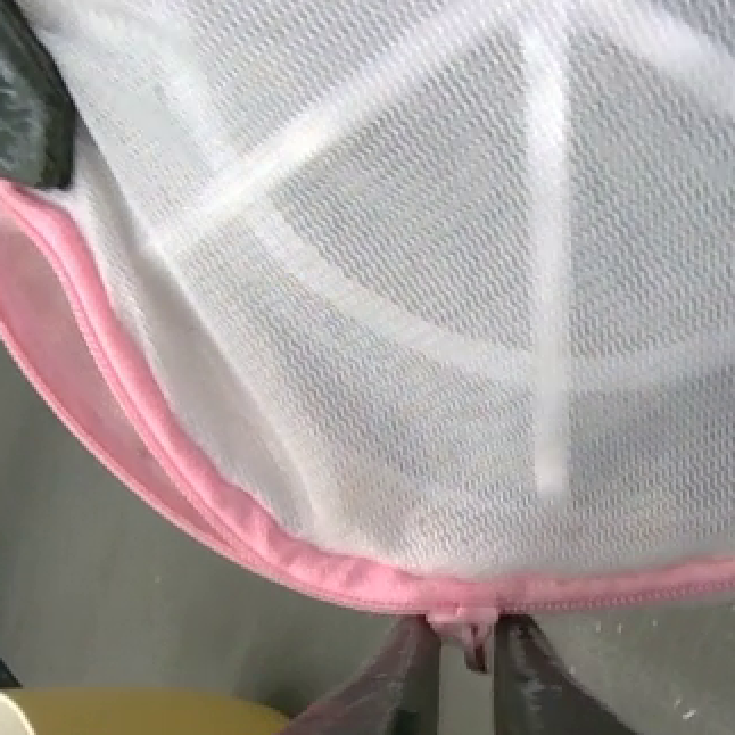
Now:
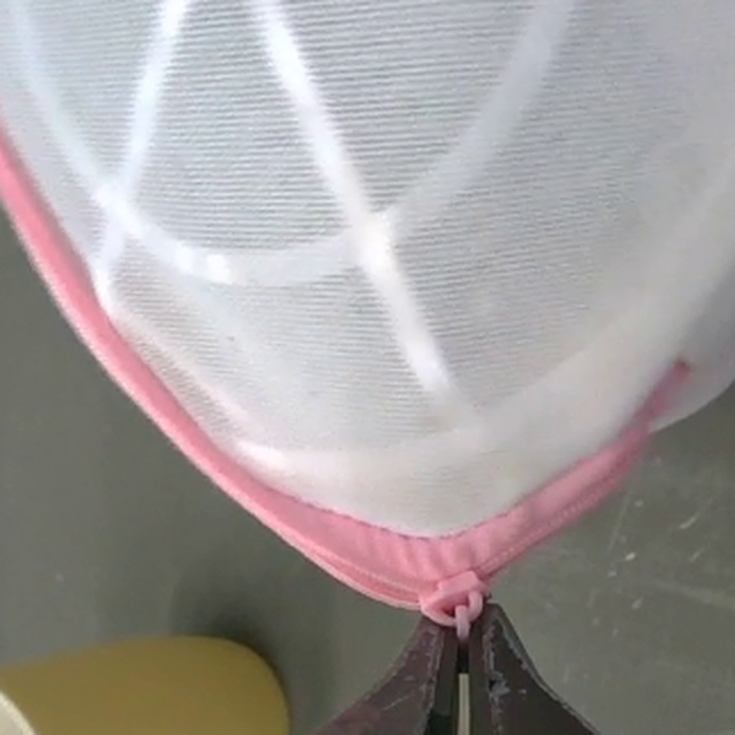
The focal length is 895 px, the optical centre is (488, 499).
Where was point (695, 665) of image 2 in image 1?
out of view
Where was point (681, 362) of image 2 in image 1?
moved
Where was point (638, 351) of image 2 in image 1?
out of view
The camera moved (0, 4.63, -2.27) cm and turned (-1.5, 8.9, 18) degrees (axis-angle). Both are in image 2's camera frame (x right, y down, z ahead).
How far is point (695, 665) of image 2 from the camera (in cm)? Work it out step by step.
Match in image 1: out of view, so can't triangulate
Estimated depth ~ 25.3 cm
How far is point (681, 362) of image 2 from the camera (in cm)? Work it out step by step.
Match in image 1: it moved, so can't triangulate
Estimated depth ~ 11.4 cm
